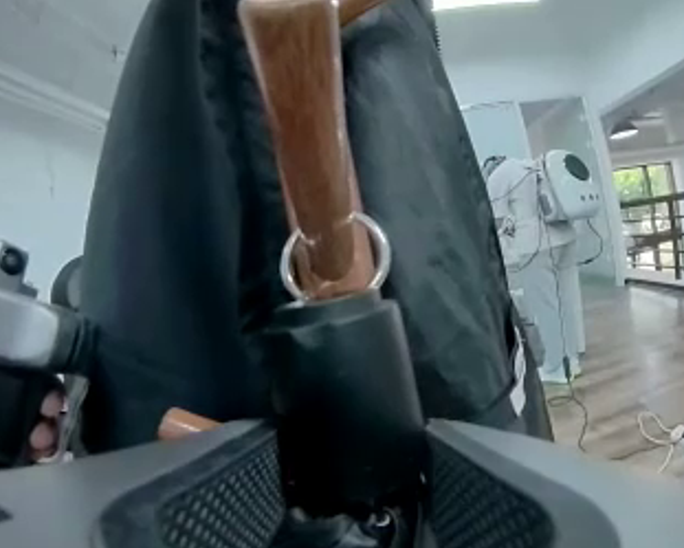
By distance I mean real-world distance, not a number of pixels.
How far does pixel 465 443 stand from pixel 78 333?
13.8 centimetres

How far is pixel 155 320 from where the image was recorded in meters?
0.181

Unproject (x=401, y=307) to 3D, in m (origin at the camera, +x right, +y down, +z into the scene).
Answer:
(0.025, 0.014, 0.137)

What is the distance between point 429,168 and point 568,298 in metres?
2.189

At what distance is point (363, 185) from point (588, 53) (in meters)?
4.795

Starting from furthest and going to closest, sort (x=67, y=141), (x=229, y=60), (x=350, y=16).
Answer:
(x=67, y=141)
(x=229, y=60)
(x=350, y=16)

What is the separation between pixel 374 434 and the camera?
0.090 metres

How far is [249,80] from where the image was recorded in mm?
166

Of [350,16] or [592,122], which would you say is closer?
[350,16]

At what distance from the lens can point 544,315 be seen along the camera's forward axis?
1859 millimetres

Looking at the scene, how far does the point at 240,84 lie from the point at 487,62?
4.176 meters

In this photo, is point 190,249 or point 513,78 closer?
point 190,249

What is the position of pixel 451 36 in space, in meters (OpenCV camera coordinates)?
(1.197, -2.645, 3.085)

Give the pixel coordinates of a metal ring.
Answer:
(335, 256)

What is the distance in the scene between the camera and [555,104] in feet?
10.688

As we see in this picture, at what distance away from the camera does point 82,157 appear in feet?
9.400

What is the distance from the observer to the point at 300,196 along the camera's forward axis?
0.293 ft

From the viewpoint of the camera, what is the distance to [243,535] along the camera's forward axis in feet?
0.242
